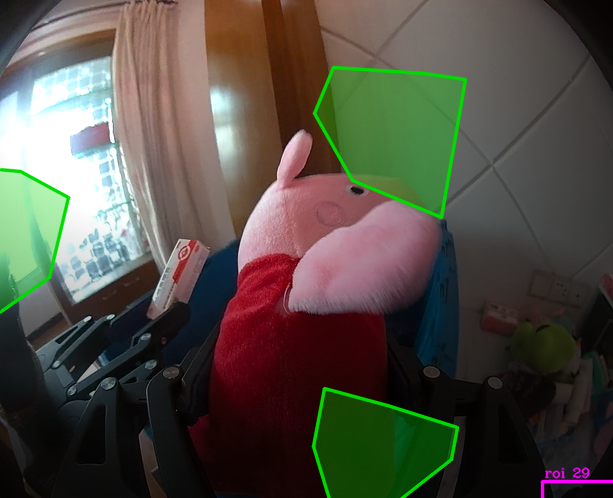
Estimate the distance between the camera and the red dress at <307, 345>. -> ~78 mm.
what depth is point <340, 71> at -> ~520 mm.
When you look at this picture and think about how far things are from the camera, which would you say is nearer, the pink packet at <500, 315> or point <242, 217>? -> The pink packet at <500, 315>.
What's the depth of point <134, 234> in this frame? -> ~1278 mm.
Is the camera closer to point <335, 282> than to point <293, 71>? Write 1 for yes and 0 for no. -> 1
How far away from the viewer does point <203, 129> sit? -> ~987 mm.
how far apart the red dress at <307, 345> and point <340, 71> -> ~738 mm.
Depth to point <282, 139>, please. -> ~590 mm.
